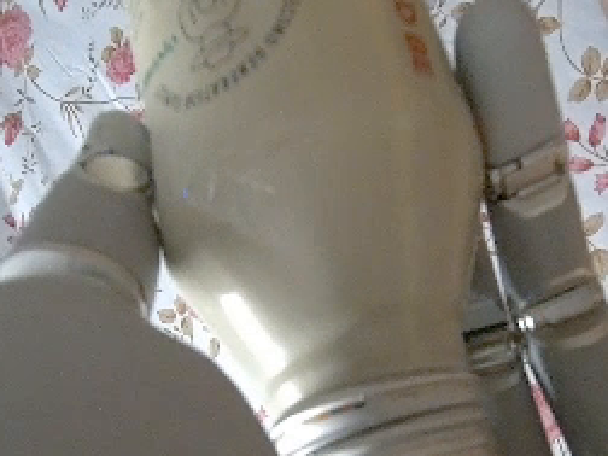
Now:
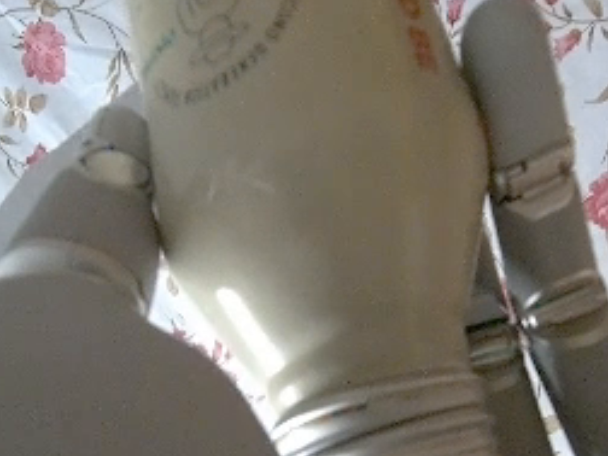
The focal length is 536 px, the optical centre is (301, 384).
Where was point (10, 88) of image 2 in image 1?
hidden
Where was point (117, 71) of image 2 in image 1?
hidden
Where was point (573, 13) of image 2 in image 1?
out of view
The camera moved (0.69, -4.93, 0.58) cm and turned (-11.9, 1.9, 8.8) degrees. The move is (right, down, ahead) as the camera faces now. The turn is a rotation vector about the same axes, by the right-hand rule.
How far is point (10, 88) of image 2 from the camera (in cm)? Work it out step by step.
Match in image 1: hidden, so can't triangulate
Estimated depth ≈ 61.7 cm
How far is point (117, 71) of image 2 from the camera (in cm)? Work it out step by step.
Match in image 1: hidden, so can't triangulate
Estimated depth ≈ 56.7 cm
